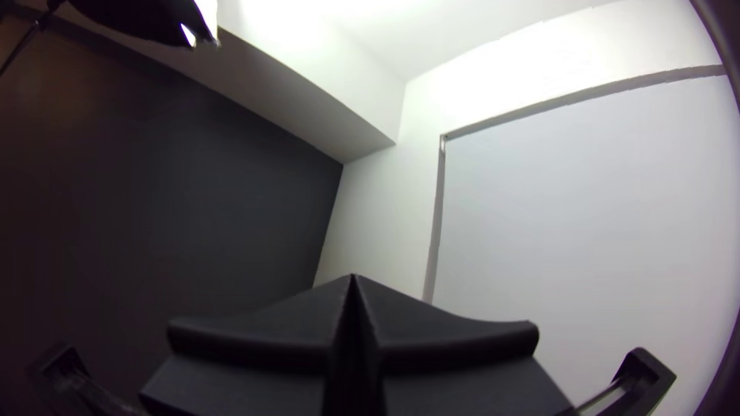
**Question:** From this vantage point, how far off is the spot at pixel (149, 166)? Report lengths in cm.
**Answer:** Approximately 70.9 centimeters.

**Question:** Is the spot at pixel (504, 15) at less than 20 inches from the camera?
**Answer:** no

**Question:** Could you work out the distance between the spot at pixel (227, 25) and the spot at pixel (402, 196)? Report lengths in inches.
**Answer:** Looks like 31.7 inches.

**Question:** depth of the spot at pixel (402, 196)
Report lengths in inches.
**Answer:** I'd say 34.0 inches.

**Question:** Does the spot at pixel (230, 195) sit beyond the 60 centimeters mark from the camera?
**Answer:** yes

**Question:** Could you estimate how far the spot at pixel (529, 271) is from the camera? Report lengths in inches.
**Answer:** 18.7 inches, roughly.

